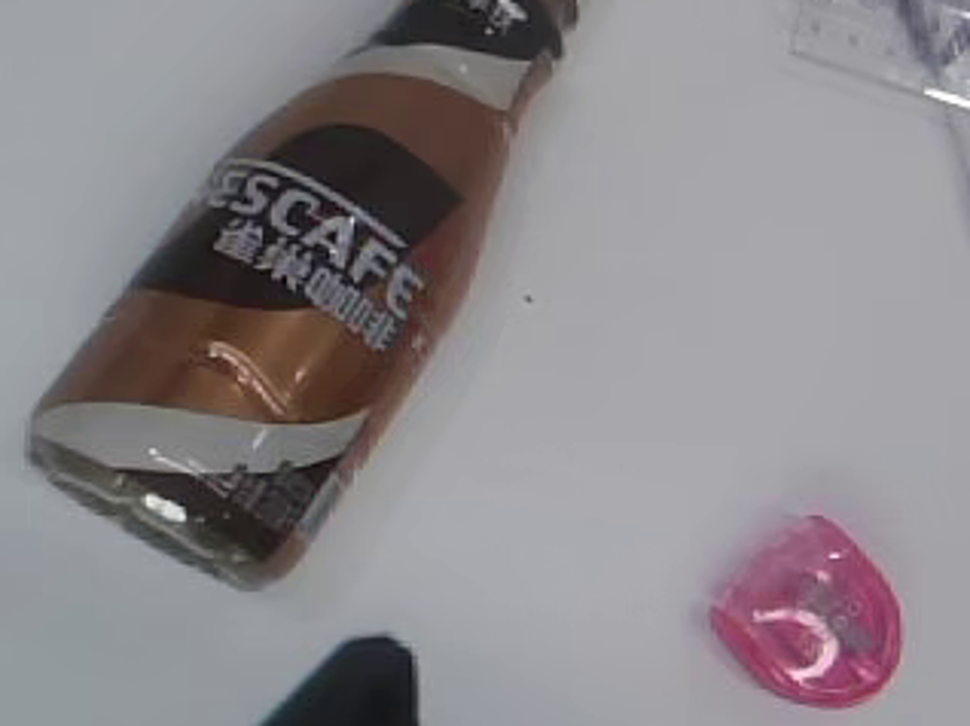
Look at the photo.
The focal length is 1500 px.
- Before the grasp: does the pink sharpener near 806,611 fit within a 20 millimetres grip aperture?
- no
- What depth would a depth sensor at the camera report for the pink sharpener near 806,611 in mm?
- 341 millimetres
- What depth would a depth sensor at the camera report for the coffee bottle near 327,260 in mm?
- 286 millimetres
